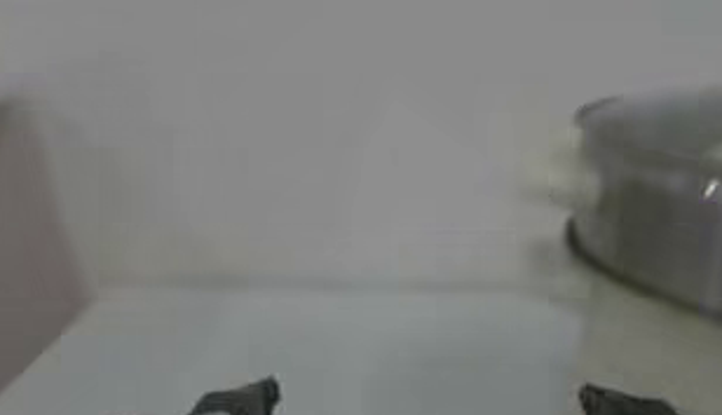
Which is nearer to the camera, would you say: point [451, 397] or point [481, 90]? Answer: point [451, 397]
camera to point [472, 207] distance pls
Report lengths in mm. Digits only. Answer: 761
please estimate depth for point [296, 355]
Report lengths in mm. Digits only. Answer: 648
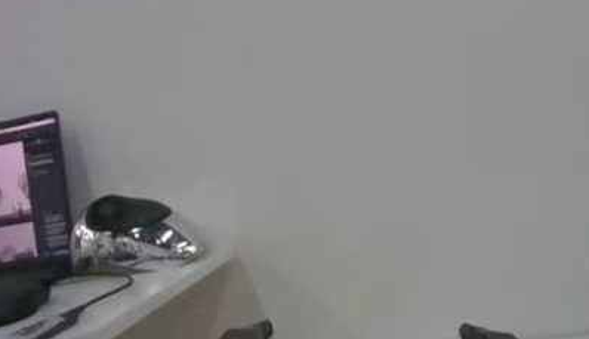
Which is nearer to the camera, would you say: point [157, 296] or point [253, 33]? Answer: point [157, 296]
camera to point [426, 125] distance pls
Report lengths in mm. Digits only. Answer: 691
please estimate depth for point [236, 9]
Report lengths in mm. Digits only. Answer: 758
